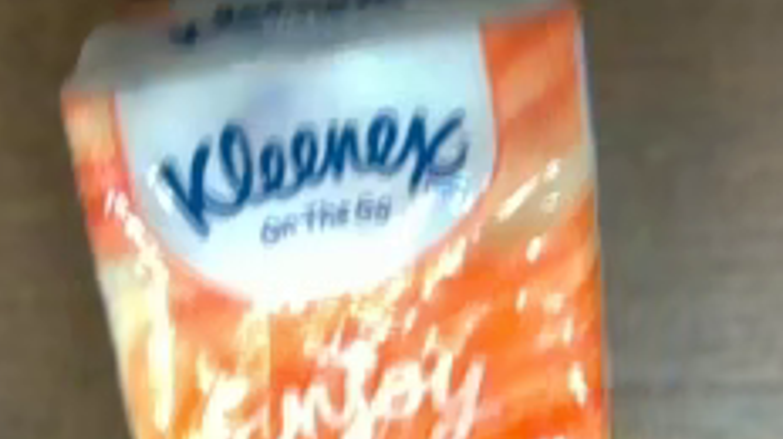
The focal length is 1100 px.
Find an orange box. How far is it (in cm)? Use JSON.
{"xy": [332, 126], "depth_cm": 10.6}
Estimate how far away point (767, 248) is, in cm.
14.2
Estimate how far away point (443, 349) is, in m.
0.12
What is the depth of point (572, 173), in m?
0.11
